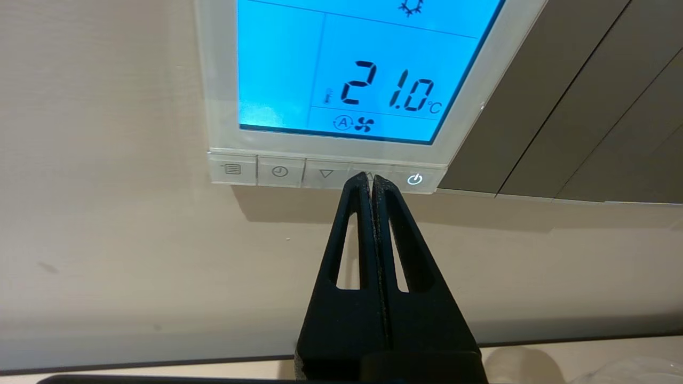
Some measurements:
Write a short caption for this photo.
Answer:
Black gripper at a wall thermostat
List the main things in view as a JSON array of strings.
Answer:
["thermostat", "blue display screen", "row of buttons", "black gripper", "wall"]
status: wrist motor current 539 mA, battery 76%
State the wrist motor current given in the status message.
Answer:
539 mA
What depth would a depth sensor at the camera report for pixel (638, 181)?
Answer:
15.2 cm.
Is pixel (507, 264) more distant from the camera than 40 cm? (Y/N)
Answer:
N.
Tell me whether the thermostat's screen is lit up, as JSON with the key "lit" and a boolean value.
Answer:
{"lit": true}
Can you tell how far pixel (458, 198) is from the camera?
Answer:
17.3 cm.
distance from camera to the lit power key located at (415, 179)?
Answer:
13.3 cm.
